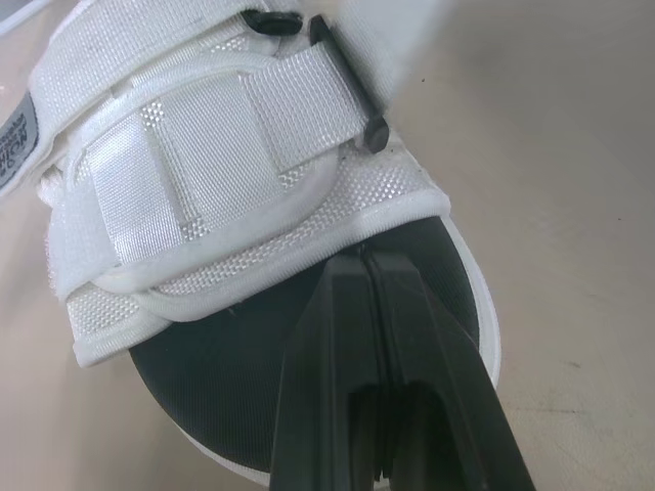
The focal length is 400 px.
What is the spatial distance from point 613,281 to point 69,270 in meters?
0.14

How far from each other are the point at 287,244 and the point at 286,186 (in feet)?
0.04

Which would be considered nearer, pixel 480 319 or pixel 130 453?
pixel 480 319

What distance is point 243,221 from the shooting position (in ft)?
0.31

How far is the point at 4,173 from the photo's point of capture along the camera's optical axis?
119 mm

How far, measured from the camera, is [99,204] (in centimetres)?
10.4

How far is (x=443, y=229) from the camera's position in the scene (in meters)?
0.10

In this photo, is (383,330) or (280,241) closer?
(383,330)

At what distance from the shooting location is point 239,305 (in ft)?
0.33

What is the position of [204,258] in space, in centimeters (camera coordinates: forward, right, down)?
(9.5, -3.0, 0.3)

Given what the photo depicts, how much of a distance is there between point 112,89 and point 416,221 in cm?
8.7

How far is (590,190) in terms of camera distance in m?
0.11

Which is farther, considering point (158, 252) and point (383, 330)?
point (158, 252)

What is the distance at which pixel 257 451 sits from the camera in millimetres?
92

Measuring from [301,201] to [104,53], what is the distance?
0.07 m

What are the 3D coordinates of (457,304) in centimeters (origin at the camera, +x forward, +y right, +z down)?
(9.5, 3.1, 1.4)

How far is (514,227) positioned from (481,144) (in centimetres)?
3.4

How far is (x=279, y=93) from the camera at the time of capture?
0.10 meters

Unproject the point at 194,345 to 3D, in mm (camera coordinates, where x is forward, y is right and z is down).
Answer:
(102, -34, 25)

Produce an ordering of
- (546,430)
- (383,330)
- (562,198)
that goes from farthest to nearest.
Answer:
(562,198) > (546,430) > (383,330)

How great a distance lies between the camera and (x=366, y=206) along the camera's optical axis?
0.311ft

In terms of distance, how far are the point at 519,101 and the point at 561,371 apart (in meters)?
0.09

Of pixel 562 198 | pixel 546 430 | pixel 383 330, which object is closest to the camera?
pixel 383 330
